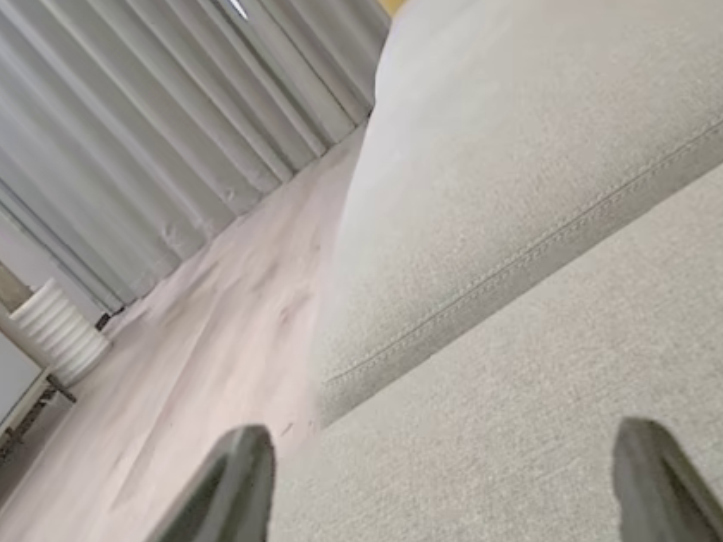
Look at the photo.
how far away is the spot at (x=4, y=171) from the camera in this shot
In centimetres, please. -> That's 402.2 cm.
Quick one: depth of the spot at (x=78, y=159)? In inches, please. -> The depth is 156.3 in.
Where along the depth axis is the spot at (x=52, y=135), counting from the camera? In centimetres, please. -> Around 394.8 cm.
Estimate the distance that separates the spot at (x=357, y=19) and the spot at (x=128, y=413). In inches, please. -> roughly 76.9 in
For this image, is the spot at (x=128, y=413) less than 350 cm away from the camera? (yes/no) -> Yes
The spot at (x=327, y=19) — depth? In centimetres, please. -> Depth: 366.8 cm.
